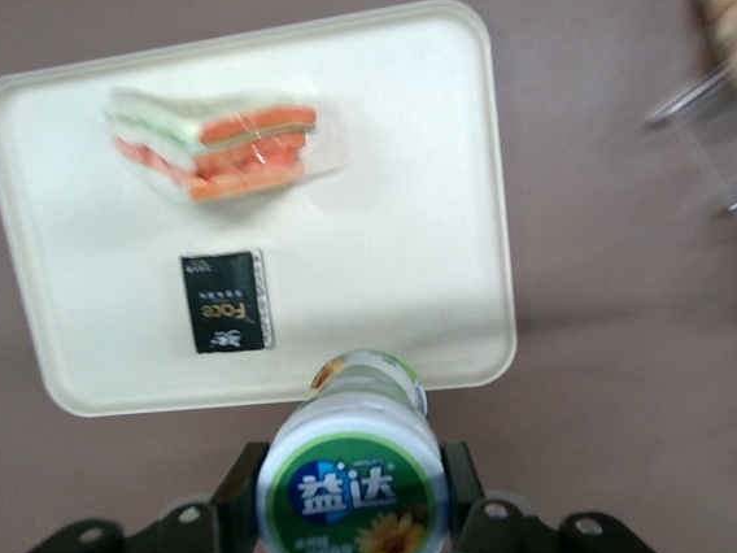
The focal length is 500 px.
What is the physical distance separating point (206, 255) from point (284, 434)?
254mm

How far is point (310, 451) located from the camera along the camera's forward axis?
0.443ft

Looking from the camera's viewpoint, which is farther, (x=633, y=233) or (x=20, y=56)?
(x=20, y=56)

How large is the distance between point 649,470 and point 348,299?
0.268 meters

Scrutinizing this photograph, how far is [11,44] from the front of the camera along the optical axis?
1.292 feet

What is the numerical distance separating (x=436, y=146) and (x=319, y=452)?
0.271 metres

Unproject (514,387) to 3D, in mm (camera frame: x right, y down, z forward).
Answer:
(112, 85, 377)

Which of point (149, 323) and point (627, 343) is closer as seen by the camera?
point (627, 343)

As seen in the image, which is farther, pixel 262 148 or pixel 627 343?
pixel 627 343

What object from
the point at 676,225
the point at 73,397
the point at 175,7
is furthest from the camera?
the point at 73,397

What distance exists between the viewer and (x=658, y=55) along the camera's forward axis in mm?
329

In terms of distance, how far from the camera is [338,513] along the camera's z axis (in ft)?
0.444

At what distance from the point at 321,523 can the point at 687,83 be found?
0.359m

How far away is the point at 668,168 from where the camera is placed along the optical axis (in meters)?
0.339

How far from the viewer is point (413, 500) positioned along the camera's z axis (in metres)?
0.134

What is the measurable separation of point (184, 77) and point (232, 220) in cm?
10.9

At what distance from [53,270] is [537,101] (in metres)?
0.398

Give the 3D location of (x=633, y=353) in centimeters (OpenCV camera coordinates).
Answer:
(19.7, 5.8, 36.0)

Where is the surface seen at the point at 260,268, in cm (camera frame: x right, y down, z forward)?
(-8.1, -0.6, 38.2)

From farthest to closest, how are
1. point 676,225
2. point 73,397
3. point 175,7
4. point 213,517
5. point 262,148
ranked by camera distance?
point 73,397 > point 175,7 > point 676,225 > point 262,148 > point 213,517

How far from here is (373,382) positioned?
0.572 feet

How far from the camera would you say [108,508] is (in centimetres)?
44.3

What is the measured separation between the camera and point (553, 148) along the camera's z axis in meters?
0.349
